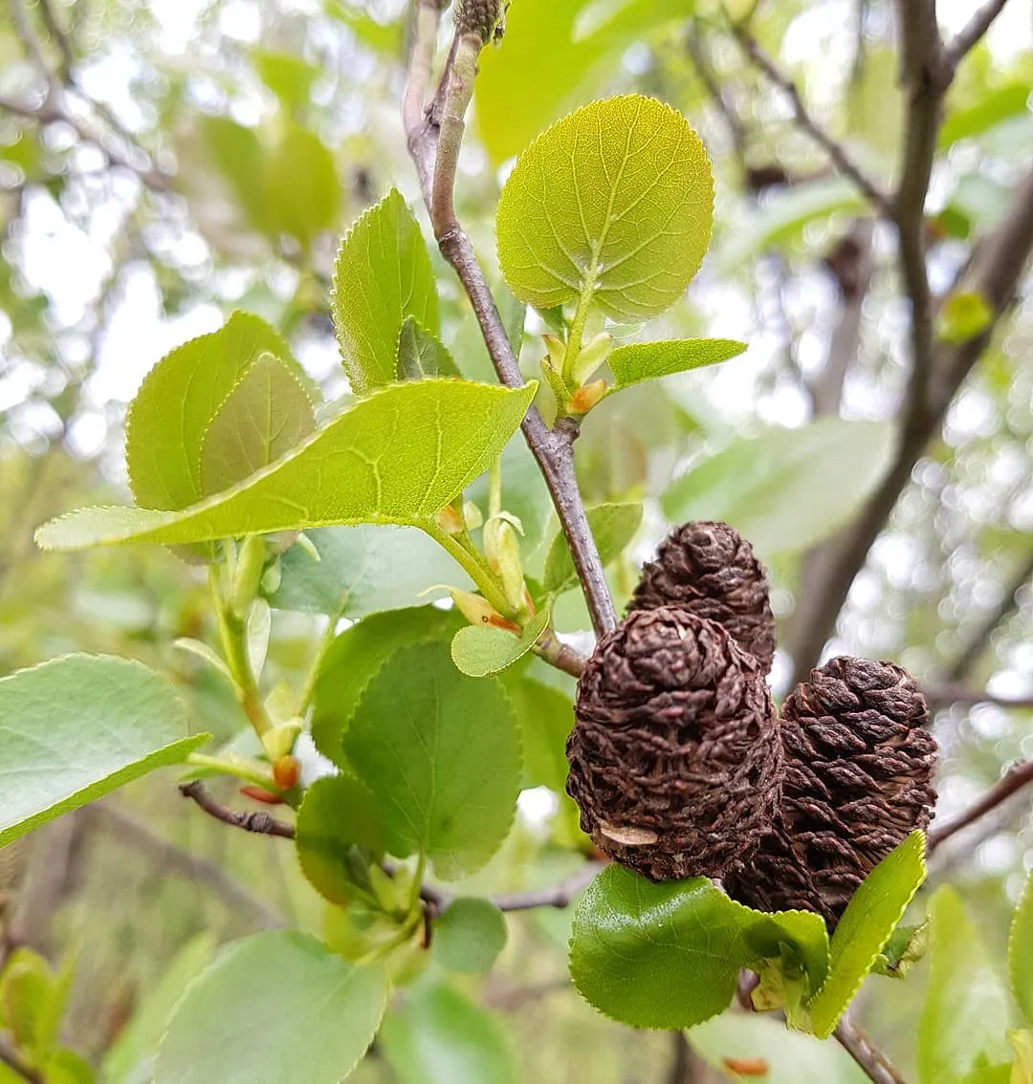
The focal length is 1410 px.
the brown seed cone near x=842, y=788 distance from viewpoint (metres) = 0.11
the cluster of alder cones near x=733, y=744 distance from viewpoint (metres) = 0.10
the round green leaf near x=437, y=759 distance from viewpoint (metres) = 0.13
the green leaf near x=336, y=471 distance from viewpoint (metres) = 0.09
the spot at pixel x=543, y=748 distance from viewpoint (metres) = 0.15
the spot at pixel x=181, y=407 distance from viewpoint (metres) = 0.12
